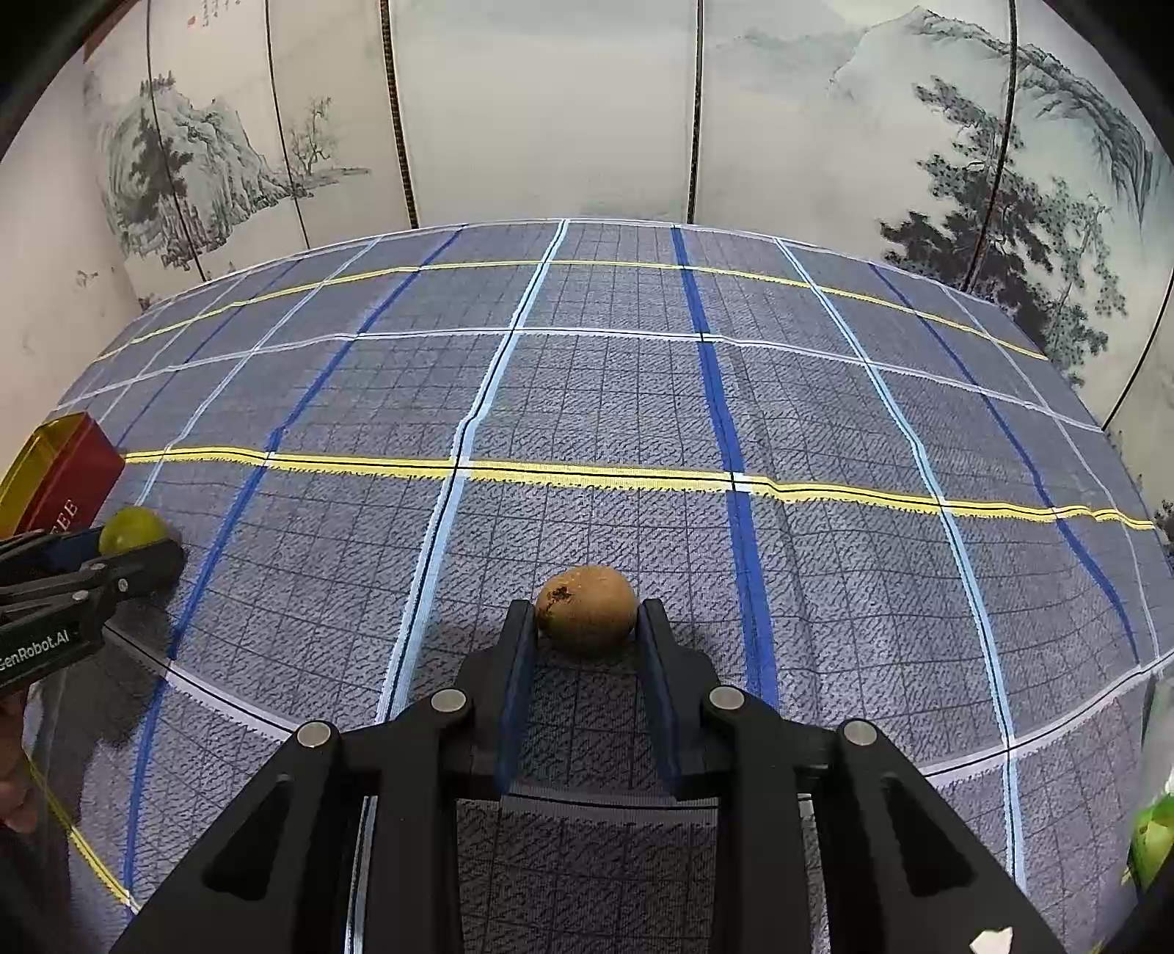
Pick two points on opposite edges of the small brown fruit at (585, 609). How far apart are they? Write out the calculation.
True size: about 2.4 cm
Endpoints: (585, 565), (585, 655)
Size in pixels = 655 - 565 = 90 px
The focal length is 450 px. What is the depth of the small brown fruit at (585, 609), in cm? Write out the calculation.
Distance = focal length * true size / size in pixels = 450 * 2.4 / 90 = 12.0 cm
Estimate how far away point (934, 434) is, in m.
0.182
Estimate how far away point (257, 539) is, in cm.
15.0
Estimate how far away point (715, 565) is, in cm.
14.0
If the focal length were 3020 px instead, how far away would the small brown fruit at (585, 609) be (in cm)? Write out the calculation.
Distance = focal length * true size / size in pixels = 3020 * 2.4 / 90 = 80.5 cm
